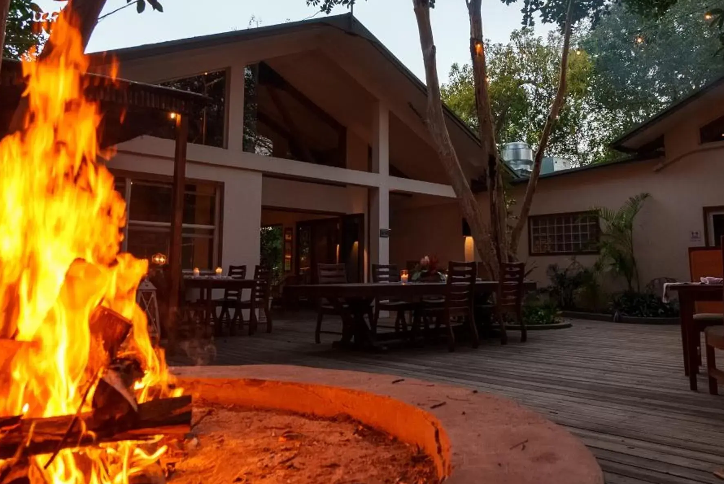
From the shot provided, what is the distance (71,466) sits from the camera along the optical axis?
5.50ft

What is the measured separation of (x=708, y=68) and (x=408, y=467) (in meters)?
30.6

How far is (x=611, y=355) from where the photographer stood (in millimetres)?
7048

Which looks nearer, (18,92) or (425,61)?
(18,92)

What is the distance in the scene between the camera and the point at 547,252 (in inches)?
603

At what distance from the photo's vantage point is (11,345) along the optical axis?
72.3 inches

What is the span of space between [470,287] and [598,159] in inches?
855

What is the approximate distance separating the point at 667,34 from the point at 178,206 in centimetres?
2726

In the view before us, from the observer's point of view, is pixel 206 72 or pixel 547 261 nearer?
pixel 206 72

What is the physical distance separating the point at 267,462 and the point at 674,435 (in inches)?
102

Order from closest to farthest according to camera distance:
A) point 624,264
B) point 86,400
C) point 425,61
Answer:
point 86,400 < point 425,61 < point 624,264

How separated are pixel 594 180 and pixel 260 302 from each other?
945cm

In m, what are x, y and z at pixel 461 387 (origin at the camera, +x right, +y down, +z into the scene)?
(0.43, 0.64, 2.55)

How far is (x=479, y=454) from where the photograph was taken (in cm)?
162

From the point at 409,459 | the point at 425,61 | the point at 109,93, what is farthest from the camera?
the point at 425,61

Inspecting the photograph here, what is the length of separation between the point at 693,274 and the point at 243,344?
5.54 metres

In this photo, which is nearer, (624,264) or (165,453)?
(165,453)

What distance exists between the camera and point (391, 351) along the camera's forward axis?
7.41 metres

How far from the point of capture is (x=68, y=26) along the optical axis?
259 cm

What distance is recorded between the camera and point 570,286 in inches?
557

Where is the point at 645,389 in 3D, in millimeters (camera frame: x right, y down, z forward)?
(2365, 1228, 4895)

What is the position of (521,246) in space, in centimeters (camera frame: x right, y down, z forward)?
(437, 10, 1586)

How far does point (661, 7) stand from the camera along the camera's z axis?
9.95 m
